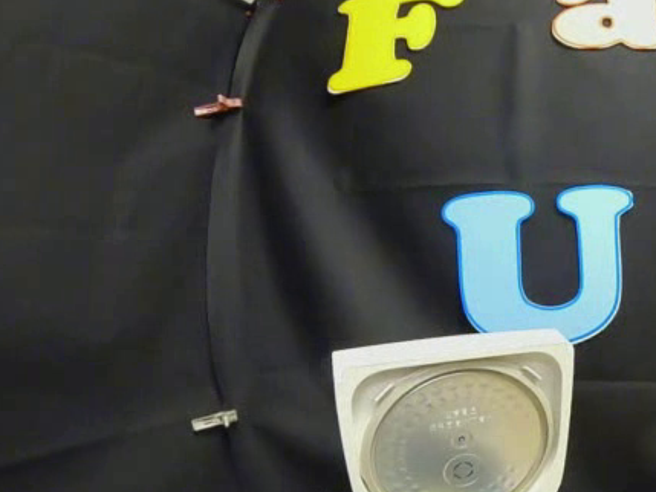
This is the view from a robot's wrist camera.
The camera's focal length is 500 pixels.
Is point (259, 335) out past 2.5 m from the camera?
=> nope
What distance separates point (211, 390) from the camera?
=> 0.978 m
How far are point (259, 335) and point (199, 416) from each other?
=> 0.224 m
